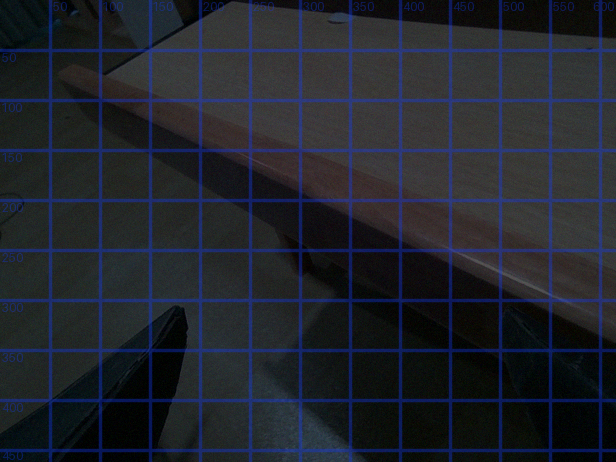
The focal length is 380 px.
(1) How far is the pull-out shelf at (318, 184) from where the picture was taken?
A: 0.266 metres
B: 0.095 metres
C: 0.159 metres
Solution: C
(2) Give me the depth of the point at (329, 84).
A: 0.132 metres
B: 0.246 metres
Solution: B
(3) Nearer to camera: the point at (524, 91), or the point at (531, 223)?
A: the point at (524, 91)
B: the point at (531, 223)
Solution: B
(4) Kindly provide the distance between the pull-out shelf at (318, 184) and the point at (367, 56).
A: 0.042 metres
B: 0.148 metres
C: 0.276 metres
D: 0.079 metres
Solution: B
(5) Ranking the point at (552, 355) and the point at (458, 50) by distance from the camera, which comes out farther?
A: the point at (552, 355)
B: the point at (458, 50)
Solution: B
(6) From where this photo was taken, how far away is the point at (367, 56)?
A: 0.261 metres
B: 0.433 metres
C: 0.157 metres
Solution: A
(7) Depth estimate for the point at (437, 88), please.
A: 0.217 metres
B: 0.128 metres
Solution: A
